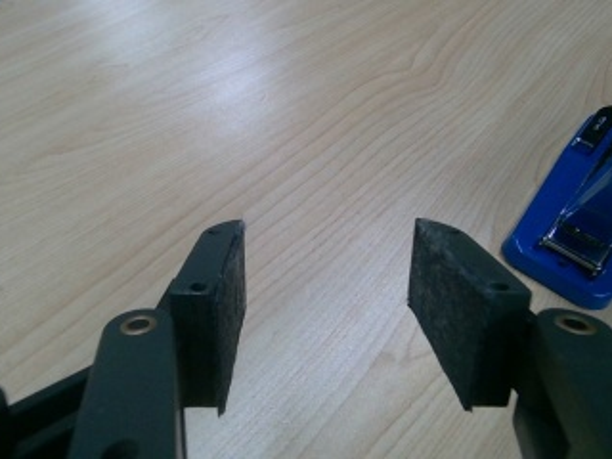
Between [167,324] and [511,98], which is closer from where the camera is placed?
[167,324]

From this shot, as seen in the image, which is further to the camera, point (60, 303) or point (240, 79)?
point (240, 79)

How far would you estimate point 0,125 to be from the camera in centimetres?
26.2

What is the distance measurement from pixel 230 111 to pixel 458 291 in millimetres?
222

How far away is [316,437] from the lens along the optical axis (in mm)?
157

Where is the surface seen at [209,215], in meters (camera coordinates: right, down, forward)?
(-0.052, -0.008, 0.219)

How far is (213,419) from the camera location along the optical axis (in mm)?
160

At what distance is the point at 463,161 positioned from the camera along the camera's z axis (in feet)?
0.80

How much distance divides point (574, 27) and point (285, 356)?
1.100 ft

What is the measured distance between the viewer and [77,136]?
25.6 cm

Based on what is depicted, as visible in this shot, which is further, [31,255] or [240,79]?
[240,79]

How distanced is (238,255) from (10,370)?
14.6cm

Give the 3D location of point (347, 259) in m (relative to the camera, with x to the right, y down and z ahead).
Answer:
(0.020, 0.014, 0.204)

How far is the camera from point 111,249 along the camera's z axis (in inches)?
8.10

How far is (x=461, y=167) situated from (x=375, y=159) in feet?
0.16

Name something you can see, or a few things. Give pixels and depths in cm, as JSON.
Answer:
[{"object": "stapler", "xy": [611, 205], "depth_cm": 16.2}]

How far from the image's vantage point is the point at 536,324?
70mm

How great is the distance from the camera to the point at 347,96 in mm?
279
